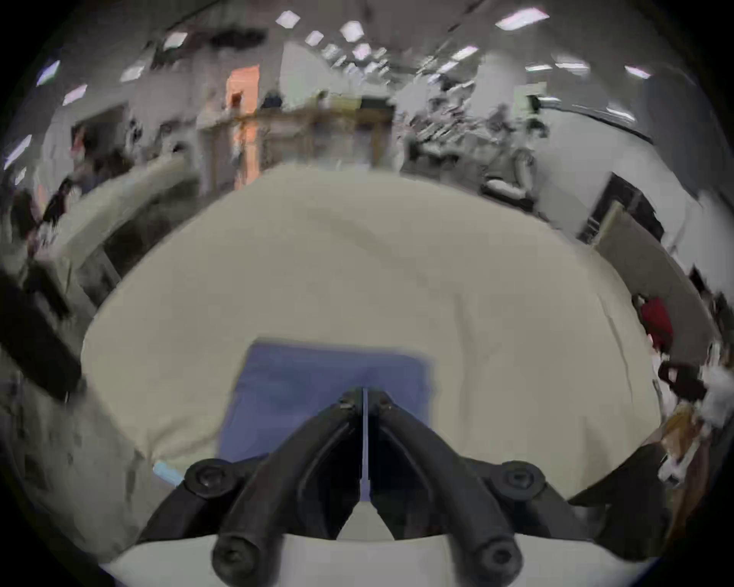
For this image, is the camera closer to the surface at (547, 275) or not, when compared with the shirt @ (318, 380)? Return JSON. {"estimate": false}
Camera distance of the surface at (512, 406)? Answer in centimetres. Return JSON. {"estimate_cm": 23.8}
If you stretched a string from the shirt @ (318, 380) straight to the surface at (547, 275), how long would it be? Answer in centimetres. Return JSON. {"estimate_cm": 66.9}
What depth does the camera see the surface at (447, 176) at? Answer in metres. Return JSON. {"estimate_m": 2.986}
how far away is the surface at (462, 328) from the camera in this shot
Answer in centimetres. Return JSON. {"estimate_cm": 33.3}
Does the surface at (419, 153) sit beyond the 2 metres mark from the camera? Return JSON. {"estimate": true}
